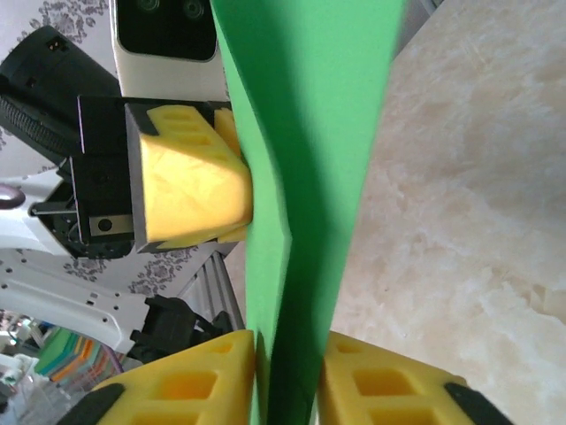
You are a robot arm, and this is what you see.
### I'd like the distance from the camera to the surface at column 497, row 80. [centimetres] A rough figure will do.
Around 44cm.

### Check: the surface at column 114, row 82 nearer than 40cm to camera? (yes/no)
Yes.

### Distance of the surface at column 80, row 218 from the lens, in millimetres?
Around 154mm.

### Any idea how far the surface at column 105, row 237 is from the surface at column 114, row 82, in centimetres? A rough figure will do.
Around 11cm.

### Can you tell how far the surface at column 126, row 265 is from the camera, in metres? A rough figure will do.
Around 0.74m.

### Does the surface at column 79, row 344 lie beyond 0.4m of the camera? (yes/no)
Yes.

